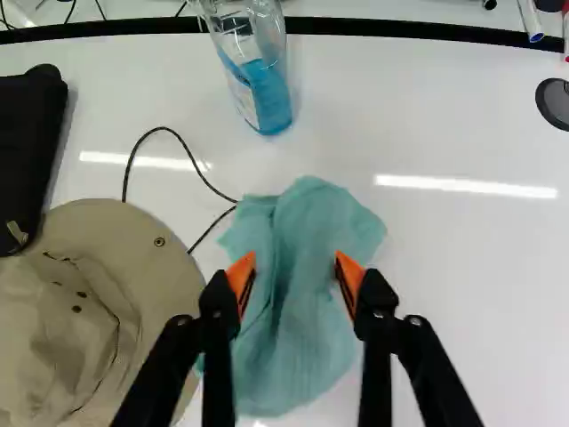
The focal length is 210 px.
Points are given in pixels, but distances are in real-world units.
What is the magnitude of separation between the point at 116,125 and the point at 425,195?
449 millimetres

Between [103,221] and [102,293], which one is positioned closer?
[102,293]

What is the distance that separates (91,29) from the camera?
33.5 cm

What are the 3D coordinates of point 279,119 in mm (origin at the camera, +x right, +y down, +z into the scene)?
(-16, -130, 270)

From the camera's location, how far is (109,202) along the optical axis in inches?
11.32

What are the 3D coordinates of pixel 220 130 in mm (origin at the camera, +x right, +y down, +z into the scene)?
(-103, -130, 300)

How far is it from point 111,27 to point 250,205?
15.43 inches

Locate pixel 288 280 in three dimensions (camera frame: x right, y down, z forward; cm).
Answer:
(-0.4, 6.4, 23.2)

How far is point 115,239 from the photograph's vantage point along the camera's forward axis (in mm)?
275

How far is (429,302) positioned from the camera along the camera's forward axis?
0.848ft

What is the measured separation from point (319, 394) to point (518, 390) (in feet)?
0.792

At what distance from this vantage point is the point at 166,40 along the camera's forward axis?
326 millimetres

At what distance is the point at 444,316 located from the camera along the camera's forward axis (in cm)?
25.6

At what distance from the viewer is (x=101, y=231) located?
0.278 m

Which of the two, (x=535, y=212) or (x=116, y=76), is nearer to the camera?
(x=535, y=212)

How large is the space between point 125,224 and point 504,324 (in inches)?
19.60

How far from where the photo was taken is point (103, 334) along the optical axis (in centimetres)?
20.9

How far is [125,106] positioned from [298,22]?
0.960 ft

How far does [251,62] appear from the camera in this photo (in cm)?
18.9

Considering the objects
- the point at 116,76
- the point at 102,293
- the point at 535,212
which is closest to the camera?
the point at 102,293

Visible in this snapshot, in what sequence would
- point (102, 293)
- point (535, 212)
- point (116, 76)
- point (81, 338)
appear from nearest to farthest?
point (81, 338), point (102, 293), point (535, 212), point (116, 76)

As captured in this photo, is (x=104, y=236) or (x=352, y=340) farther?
(x=104, y=236)

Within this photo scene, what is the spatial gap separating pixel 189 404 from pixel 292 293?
177mm
